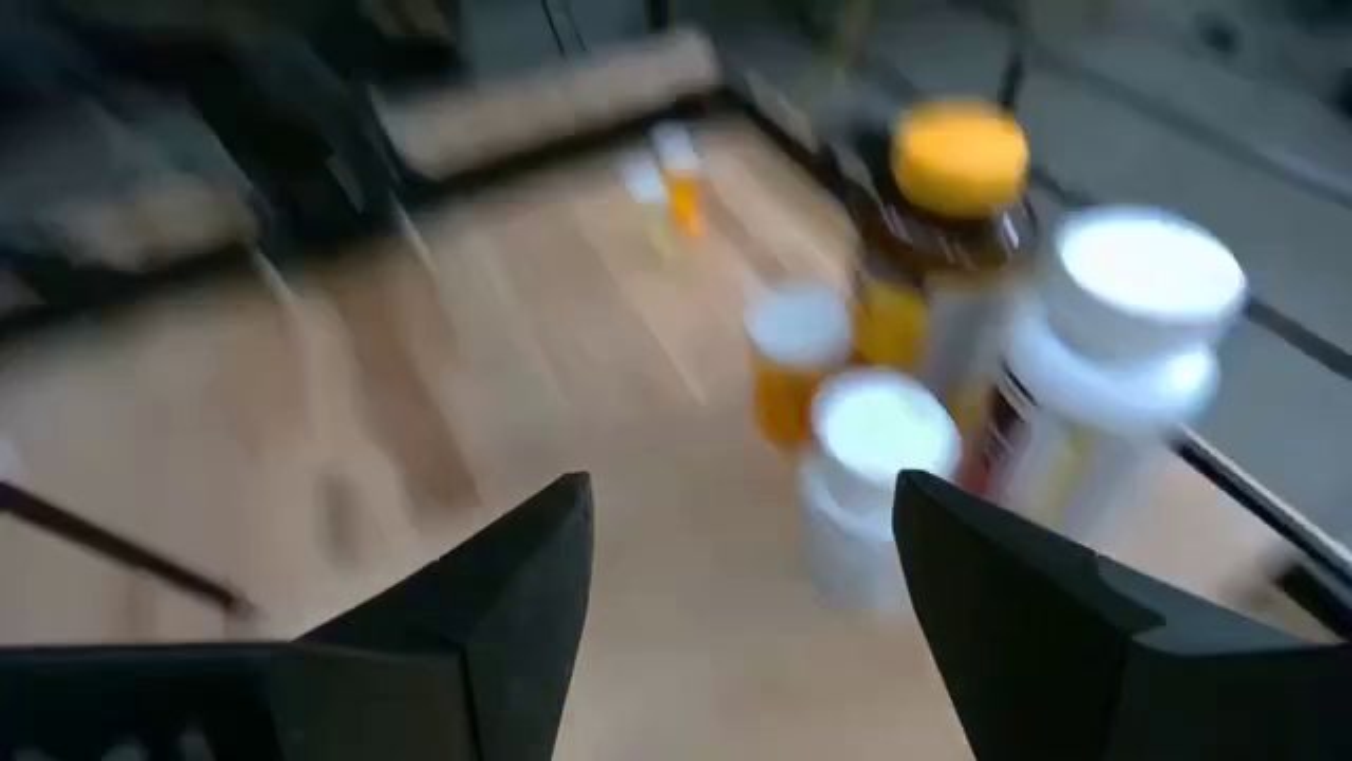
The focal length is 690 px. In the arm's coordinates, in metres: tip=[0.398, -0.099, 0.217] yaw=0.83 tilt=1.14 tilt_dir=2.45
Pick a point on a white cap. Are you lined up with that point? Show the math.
White cap: at (1143, 288)
Spot straight below the gripper: below the picture
Gap right in the picture ~ 0.119 m
Gap up in the picture ~ 0.098 m
Picture right, in the arm's axes = (cos(yaw), sin(yaw)) = (cos(0.83), sin(0.83)) = (0.675, 0.738)
Picture up, in the arm's axes = (-sin(yaw), cos(yaw)) = (-0.738, 0.675)
Move = gap right * picture right + gap up * picture up = 0.119 * (0.675, 0.738) + 0.098 * (-0.738, 0.675) = (0.008, 0.154) m
Goal = tip + move = (0.398, -0.099) + (0.008, 0.154) = (0.406, 0.055) m
Distance to move = sqrt(0.008**2 + 0.154**2) = 0.154 m
Lined up (within 0.02 m)? 0.154 >= 0.02, so no
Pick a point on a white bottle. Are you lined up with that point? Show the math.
White bottle: at (1110, 373)
Spot straight below the gripper: below the picture
Gap right in the picture ~ 0.116 m
Gap up in the picture ~ 0.091 m
Picture right, in the arm's axes = (cos(yaw), sin(yaw)) = (cos(0.83), sin(0.83)) = (0.675, 0.738)
Picture up, in the arm's axes = (-sin(yaw), cos(yaw)) = (-0.738, 0.675)
Move = gap right * picture right + gap up * picture up = 0.116 * (0.675, 0.738) + 0.091 * (-0.738, 0.675) = (0.011, 0.147) m
Goal = tip + move = (0.398, -0.099) + (0.011, 0.147) = (0.409, 0.048) m
Distance to move = sqrt(0.011**2 + 0.147**2) = 0.147 m
Lined up (within 0.02 m)? 0.147 >= 0.02, so no
